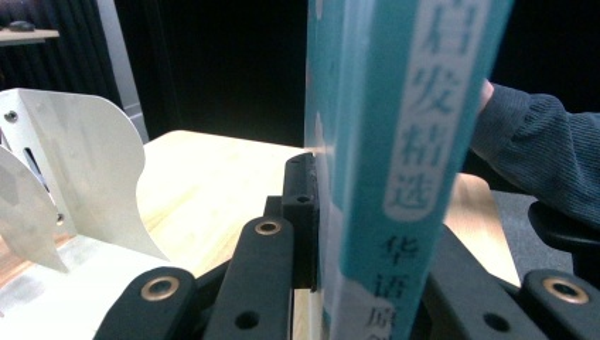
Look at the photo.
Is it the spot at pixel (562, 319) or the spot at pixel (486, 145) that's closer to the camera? The spot at pixel (562, 319).
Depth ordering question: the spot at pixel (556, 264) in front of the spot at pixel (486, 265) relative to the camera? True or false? False.
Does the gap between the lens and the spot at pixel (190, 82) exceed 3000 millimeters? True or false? False.
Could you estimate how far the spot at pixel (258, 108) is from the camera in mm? About 1257 millimeters.
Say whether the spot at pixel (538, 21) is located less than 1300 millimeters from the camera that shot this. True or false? True.
